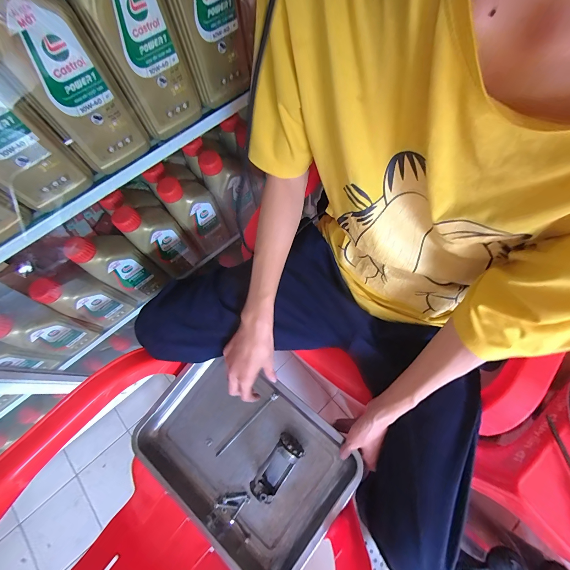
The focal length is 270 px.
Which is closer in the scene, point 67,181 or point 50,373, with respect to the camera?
point 67,181

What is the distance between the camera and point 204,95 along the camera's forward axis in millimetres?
419

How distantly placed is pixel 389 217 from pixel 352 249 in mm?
129

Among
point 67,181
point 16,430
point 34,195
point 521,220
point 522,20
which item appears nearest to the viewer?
point 522,20

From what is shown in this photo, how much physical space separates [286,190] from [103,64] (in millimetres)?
259

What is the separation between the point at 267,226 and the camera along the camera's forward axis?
0.431 metres

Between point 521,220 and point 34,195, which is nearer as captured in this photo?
point 521,220

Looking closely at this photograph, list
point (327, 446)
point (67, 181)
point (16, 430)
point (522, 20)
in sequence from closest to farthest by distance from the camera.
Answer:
point (522, 20) < point (67, 181) < point (327, 446) < point (16, 430)

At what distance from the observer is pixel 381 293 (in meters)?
0.458

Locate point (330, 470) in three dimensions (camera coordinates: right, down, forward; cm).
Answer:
(8.8, 35.9, 52.8)

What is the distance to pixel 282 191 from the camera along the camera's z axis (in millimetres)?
417

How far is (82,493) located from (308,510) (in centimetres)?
87.6

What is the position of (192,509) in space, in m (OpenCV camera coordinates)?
(-0.184, 0.449, 0.546)

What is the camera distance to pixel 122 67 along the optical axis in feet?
1.075

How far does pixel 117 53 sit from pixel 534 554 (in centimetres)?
128.5

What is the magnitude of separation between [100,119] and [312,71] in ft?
0.912

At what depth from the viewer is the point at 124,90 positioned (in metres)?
0.345

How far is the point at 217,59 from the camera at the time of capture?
0.395m

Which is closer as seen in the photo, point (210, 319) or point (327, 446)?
point (210, 319)

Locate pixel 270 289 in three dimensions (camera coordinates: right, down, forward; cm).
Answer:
(-2.2, 0.6, 43.5)

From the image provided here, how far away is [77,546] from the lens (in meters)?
0.862

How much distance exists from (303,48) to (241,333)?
365 mm

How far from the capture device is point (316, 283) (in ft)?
1.611
